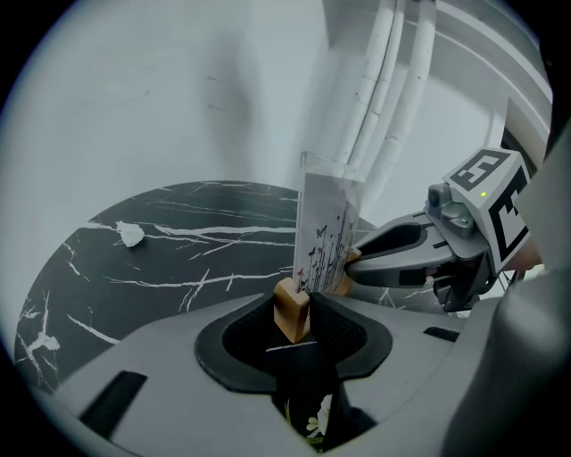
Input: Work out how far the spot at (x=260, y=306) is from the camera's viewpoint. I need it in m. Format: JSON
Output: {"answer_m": 0.087}
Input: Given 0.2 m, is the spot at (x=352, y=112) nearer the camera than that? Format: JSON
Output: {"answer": false}
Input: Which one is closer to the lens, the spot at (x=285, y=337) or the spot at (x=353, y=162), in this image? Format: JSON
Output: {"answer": "spot at (x=285, y=337)"}
